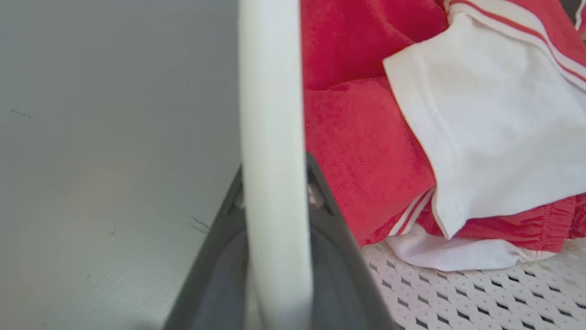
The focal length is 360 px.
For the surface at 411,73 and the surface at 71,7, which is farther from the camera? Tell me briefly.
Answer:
Farther: the surface at 71,7
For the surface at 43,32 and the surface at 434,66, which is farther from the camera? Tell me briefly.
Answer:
Farther: the surface at 43,32
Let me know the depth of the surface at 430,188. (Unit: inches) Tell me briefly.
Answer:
Roughly 6.8 inches.
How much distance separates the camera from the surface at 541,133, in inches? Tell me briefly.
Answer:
Roughly 6.7 inches.
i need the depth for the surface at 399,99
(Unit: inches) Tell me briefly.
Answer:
Roughly 6.2 inches from the viewpoint.
